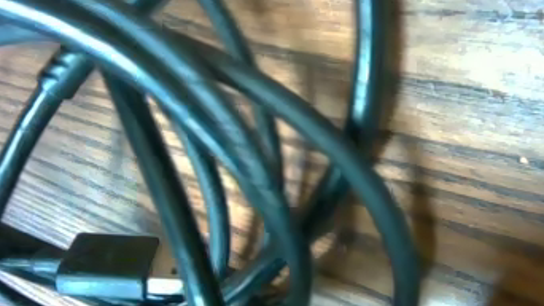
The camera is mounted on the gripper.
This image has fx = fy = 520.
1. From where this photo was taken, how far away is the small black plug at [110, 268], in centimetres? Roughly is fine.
11 centimetres
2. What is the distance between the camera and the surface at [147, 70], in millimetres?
69 millimetres
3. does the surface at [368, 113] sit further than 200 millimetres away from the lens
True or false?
false
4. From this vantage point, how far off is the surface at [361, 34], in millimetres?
78 millimetres
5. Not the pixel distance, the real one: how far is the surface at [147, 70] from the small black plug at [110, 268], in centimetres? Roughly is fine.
6 centimetres
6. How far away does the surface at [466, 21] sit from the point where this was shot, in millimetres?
70 millimetres
